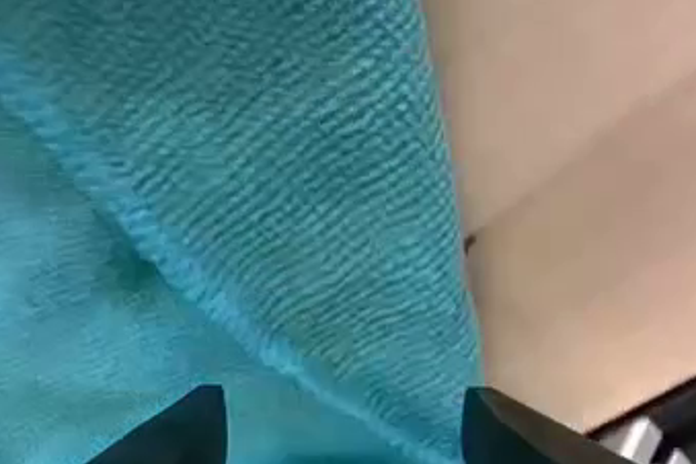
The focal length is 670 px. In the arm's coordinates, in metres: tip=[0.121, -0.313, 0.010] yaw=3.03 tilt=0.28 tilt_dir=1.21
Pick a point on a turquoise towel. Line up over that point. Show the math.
Turquoise towel: at (42, 239)
Spot straight below the gripper: (352, 389)
Offset right in the picture ≈ -0.055 m
Offset up in the picture ≈ 0.022 m
Picture right, in the arm's axes = (cos(yaw), sin(yaw)) = (cos(3.03), sin(3.03)) = (-0.994, 0.111)
Picture up, in the arm's axes = (-sin(yaw), cos(yaw)) = (-0.111, -0.994)
Move = offset right × picture right + offset up × picture up = -0.055 × (-0.994, 0.111) + 0.022 × (-0.111, -0.994) = (0.052, -0.028) m
Goal = tip + move = (0.121, -0.313) + (0.052, -0.028) = (0.173, -0.341) m
Distance to move = √(0.052² + (-0.028)²) = 0.059 m
Lined up before the move (within 0.02 m)? 0.059 ≥ 0.02, so no
